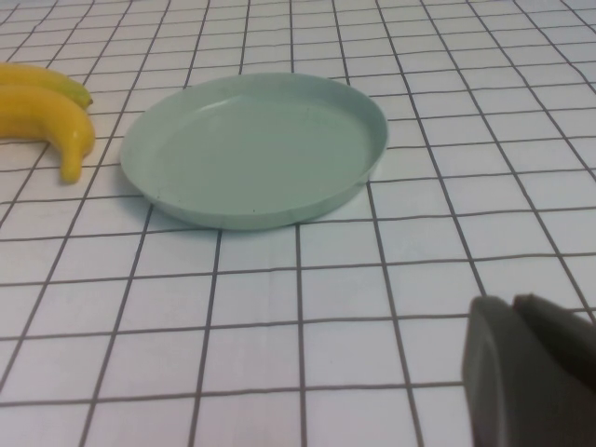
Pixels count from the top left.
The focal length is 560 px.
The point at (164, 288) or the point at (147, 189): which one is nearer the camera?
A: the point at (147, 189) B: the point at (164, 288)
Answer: B
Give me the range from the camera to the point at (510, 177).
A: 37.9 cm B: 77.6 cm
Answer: A
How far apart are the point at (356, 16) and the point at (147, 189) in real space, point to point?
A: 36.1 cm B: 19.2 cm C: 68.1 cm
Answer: A
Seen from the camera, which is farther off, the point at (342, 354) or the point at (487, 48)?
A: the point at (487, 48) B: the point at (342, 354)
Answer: A
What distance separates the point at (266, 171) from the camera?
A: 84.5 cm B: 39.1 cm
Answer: B
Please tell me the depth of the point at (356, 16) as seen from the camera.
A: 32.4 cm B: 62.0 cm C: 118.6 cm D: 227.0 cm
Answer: B
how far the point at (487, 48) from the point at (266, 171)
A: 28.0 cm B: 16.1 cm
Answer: A
